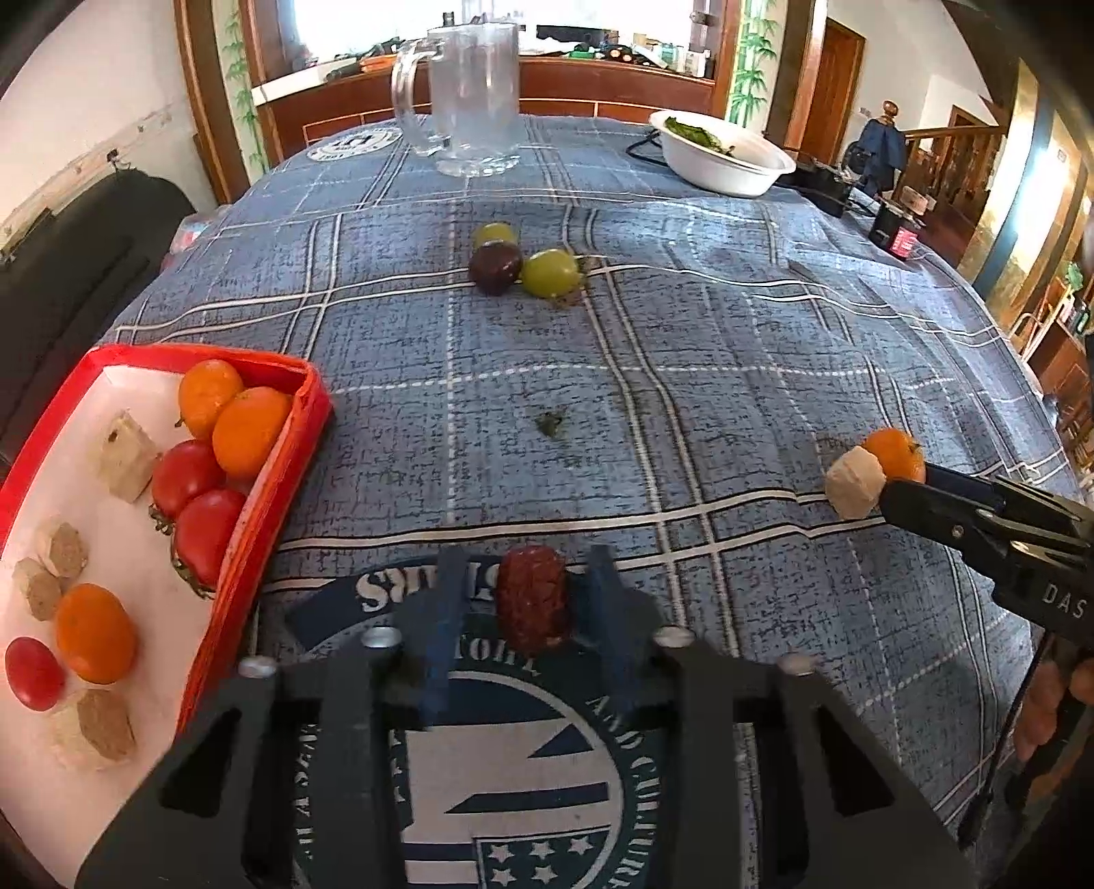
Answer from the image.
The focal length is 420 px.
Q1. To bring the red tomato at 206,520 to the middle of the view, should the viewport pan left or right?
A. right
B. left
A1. B

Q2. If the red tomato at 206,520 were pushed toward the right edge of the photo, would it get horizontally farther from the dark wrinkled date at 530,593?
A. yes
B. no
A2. B

